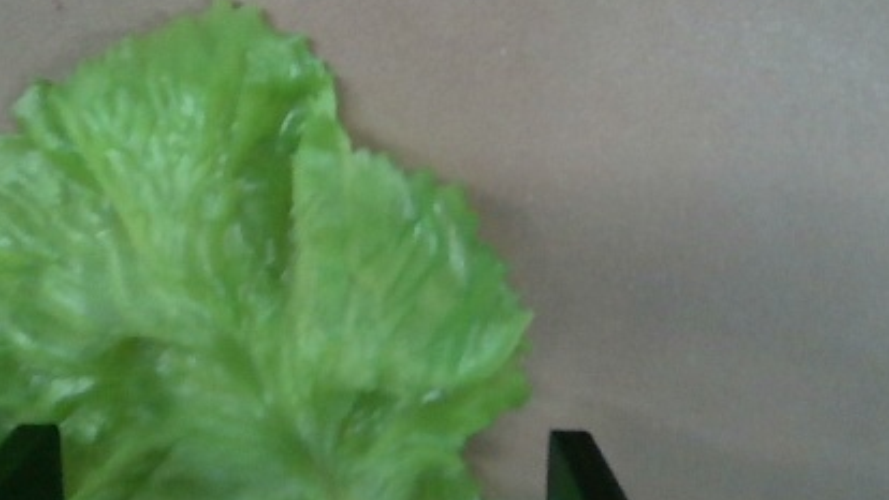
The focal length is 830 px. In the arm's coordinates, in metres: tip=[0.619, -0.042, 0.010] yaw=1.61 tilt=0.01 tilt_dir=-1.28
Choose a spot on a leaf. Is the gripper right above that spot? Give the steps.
Leaf: at (237, 361)
Where the gripper would land: (311, 448)
Gap right in the image ≈ -0.014 m
Gap up in the image ≈ 0.018 m
Image right, in the arm's axes = (cos(yaw), sin(yaw)) = (cos(1.61), sin(1.61)) = (-0.039, 0.999)
Image up, in the arm's axes = (-sin(yaw), cos(yaw)) = (-0.999, -0.039)
Move = gap right · image right + gap up · image up = -0.014 · (-0.039, 0.999) + 0.018 · (-0.999, -0.039) = (-0.017, -0.015) m
Target = tip + move = (0.619, -0.042) + (-0.017, -0.015) = (0.602, -0.057) m
Distance to move = √((-0.017)² + (-0.015)²) = 0.023 m
Lined up (within 0.02 m)? 0.023 ≥ 0.02, so no
